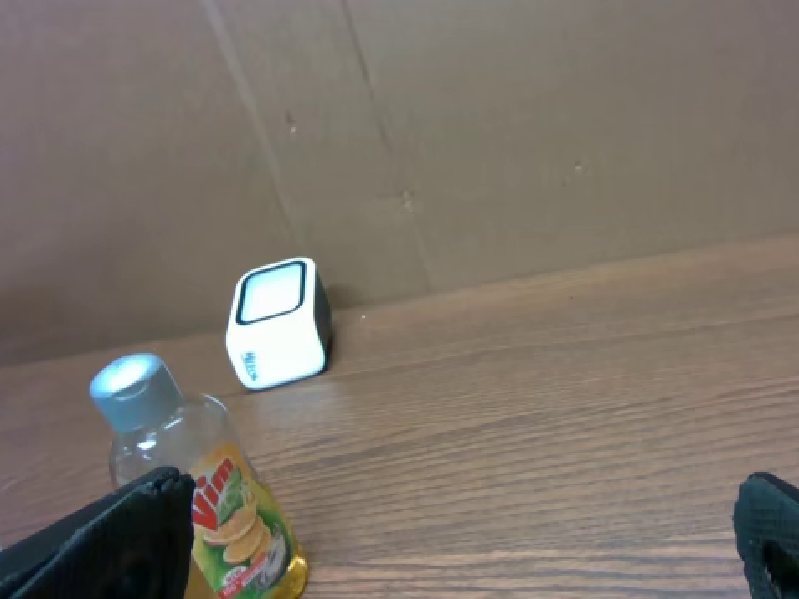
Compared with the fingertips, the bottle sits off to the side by 146 mm to the left.
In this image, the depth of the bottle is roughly 256 mm.
